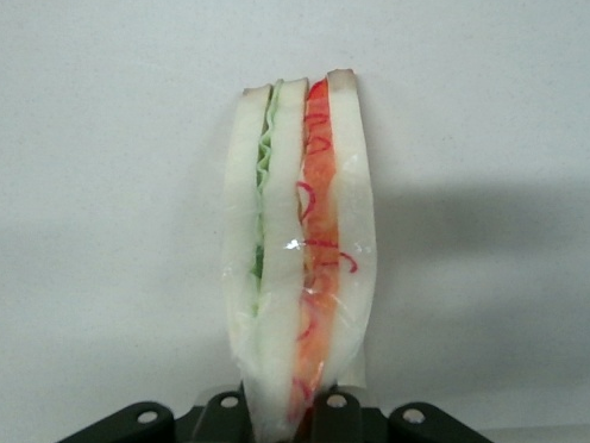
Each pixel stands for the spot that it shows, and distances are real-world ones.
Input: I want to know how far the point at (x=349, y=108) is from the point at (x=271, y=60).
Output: A string stretched from the point at (x=349, y=108) to the point at (x=271, y=60) would measure 4.7 cm.
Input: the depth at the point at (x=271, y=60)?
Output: Seen from the camera, the point at (x=271, y=60) lies at a depth of 19.2 cm.
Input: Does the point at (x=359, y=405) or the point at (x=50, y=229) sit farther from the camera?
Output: Of the point at (x=359, y=405) and the point at (x=50, y=229), the one with the larger depth is the point at (x=50, y=229).
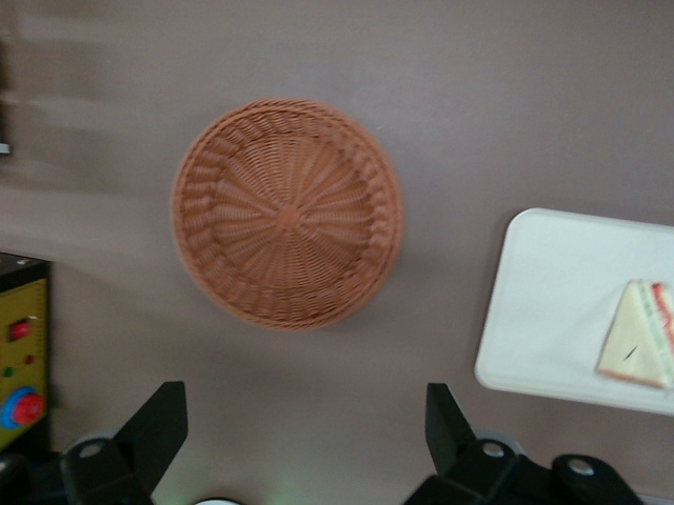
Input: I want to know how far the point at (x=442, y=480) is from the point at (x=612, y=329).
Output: A string stretched from the point at (x=442, y=480) to the point at (x=612, y=329) would measure 61.3 cm.
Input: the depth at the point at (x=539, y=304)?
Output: Seen from the camera, the point at (x=539, y=304) lies at a depth of 57.4 cm.
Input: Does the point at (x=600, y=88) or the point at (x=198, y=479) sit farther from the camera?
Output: Of the point at (x=600, y=88) and the point at (x=198, y=479), the one with the larger depth is the point at (x=198, y=479).
